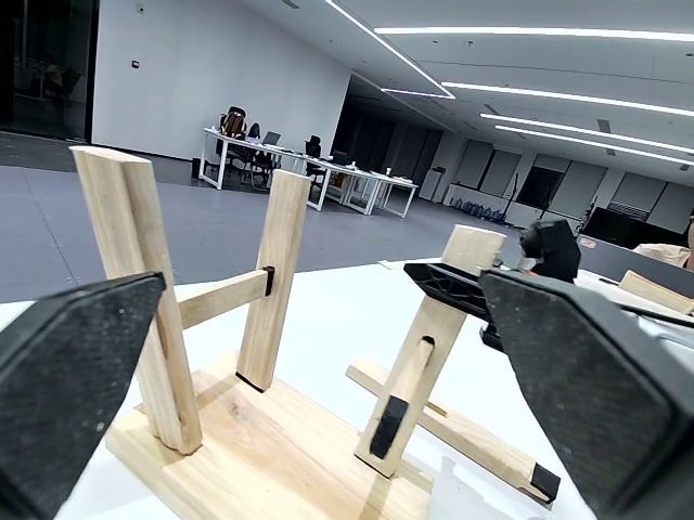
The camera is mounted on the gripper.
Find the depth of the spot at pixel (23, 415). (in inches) 2.6 in
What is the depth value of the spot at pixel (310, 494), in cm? 24.9 cm
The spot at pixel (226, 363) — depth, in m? 0.362 m
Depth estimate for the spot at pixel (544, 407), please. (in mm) 83 mm
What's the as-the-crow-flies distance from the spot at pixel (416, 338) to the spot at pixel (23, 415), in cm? 24.9 cm
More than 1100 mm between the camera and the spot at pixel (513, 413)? no
